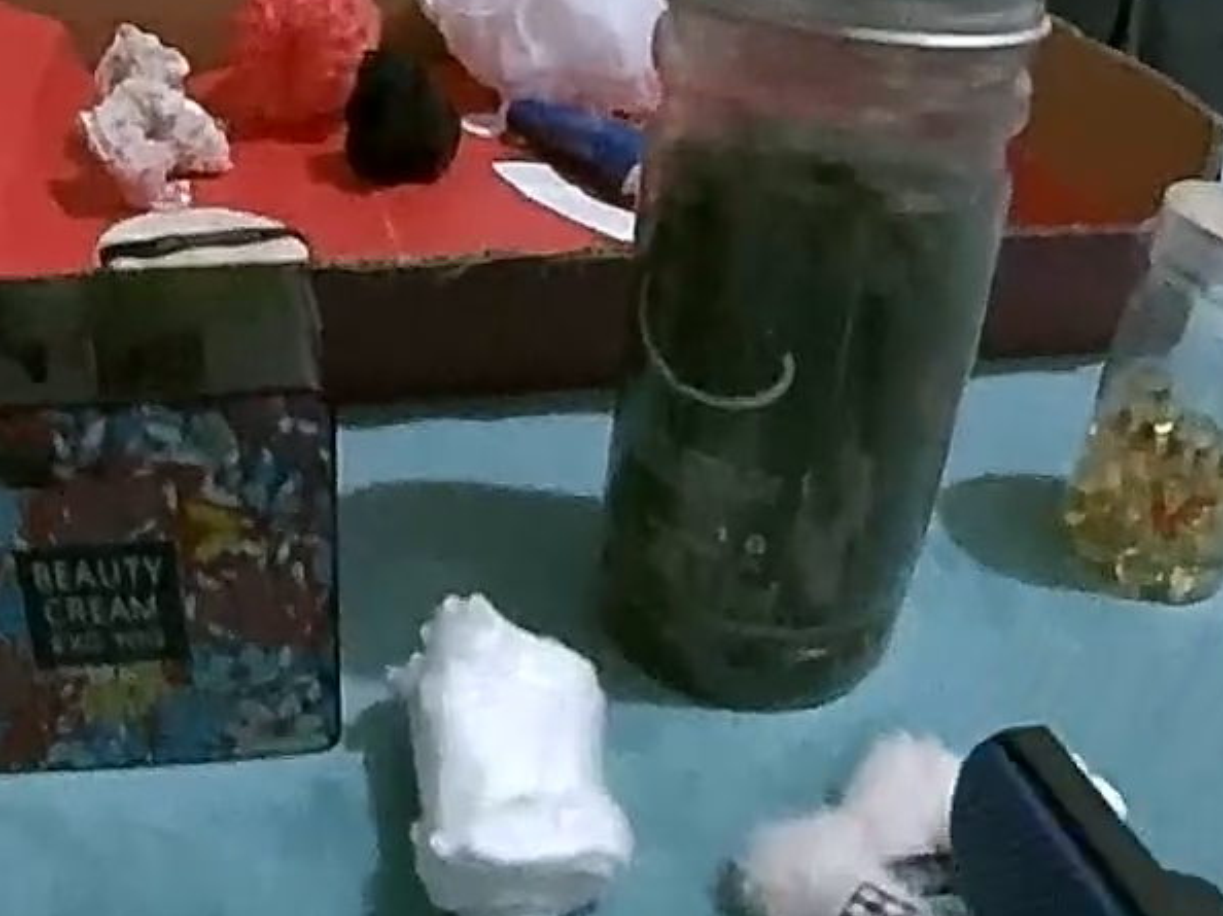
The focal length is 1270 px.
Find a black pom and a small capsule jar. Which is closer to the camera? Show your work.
Black pom: pixel (404, 118), depth ≈ 37.0 cm
Small capsule jar: pixel (1211, 392), depth ≈ 20.7 cm
Comparison: 20.7 < 37.0
Closer: small capsule jar
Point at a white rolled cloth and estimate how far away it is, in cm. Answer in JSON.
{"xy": [509, 787], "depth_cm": 16.4}
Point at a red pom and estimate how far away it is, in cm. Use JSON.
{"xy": [303, 40], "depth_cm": 39.8}
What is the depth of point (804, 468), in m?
0.180
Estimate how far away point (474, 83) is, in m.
0.478
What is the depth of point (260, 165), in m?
0.399
